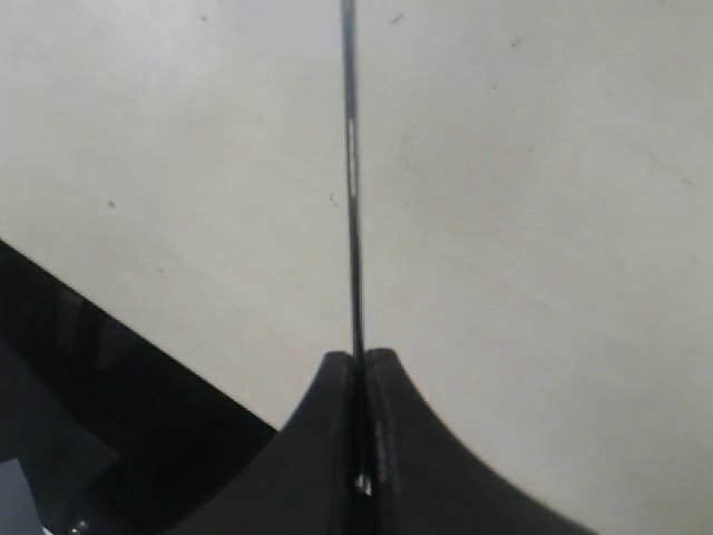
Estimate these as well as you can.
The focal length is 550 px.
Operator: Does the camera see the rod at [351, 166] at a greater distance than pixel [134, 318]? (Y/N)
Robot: N
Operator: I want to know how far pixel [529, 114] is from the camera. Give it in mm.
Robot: I'd estimate 171 mm.
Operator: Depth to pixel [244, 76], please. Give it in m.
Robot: Estimated at 0.208 m.
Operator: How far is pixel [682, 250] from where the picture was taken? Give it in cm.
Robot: 16.1 cm, roughly.
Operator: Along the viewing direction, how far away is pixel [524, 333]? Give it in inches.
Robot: I'd estimate 7.2 in.
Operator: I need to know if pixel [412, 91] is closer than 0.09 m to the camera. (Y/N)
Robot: N
